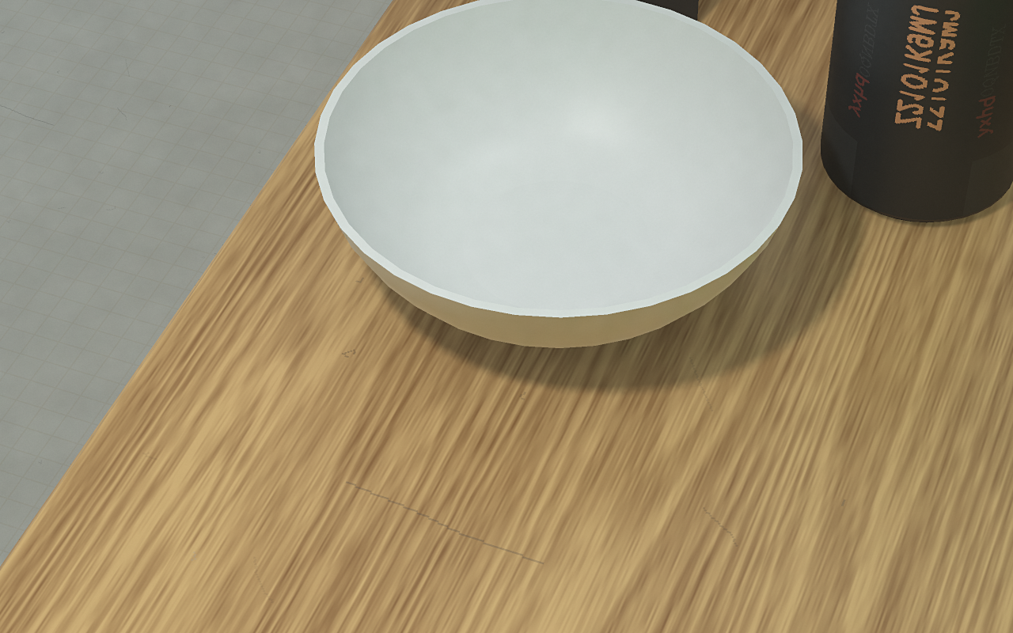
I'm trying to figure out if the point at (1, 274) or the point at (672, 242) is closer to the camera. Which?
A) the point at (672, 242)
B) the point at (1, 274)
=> A)
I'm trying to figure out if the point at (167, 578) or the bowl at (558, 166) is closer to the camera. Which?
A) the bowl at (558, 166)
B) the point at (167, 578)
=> B)
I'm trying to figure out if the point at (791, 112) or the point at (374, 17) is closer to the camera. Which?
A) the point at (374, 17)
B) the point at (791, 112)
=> B)
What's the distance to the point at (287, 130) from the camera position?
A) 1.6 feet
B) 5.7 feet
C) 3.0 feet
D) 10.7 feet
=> B)
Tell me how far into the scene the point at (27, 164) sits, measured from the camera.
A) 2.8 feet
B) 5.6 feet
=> B)
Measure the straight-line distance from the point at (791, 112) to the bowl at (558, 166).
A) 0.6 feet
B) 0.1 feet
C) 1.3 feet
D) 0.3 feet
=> D)
